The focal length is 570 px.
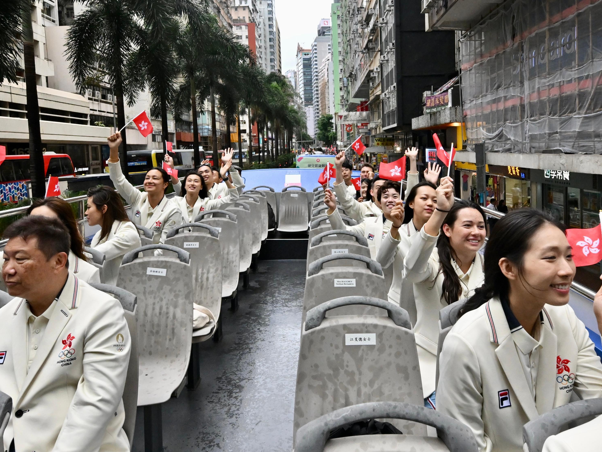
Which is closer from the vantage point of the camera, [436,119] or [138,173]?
[436,119]

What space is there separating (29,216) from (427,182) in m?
2.64

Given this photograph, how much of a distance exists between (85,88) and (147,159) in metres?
17.0

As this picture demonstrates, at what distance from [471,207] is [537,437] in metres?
1.95

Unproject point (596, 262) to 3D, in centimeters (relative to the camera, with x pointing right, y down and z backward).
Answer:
(147, 18, -281)

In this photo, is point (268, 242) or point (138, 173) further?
point (138, 173)

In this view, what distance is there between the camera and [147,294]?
12.9ft

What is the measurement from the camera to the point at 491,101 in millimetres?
18287

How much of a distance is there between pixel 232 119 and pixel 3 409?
37480mm

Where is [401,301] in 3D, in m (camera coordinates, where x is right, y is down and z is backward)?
(0.67, 0.50, -3.77)

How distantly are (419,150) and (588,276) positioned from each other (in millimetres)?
29122

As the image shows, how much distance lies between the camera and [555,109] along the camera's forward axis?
535 inches

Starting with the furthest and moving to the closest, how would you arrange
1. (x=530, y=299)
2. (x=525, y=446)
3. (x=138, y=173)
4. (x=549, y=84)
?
(x=138, y=173)
(x=549, y=84)
(x=530, y=299)
(x=525, y=446)

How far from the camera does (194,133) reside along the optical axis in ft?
98.2

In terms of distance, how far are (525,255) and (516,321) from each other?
243 millimetres

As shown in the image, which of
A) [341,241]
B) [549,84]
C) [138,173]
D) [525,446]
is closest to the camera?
[525,446]

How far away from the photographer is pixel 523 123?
1547 centimetres

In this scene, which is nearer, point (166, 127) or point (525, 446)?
point (525, 446)

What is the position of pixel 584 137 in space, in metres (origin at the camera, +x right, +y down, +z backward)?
(6.11, -1.90, -12.15)

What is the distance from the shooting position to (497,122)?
17.9 metres

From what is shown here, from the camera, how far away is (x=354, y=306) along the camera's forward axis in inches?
150

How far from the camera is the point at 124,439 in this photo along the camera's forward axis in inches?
98.9

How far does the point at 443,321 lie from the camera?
2.42 m
